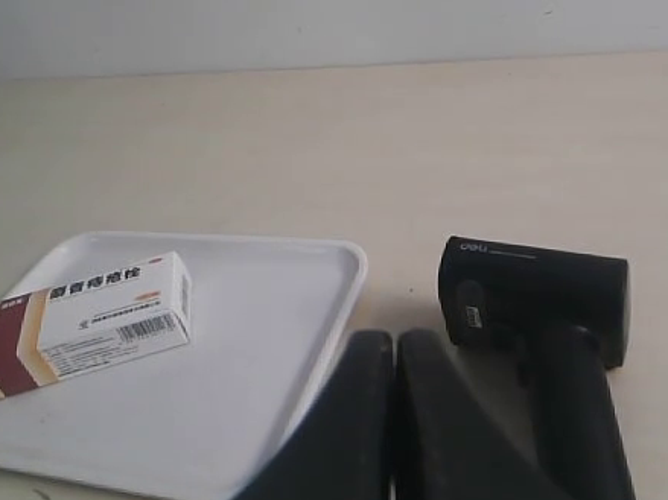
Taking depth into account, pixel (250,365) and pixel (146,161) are 27.6 centimeters apart.
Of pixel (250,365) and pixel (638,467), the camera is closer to pixel (638,467).
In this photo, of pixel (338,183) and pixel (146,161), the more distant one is pixel (146,161).
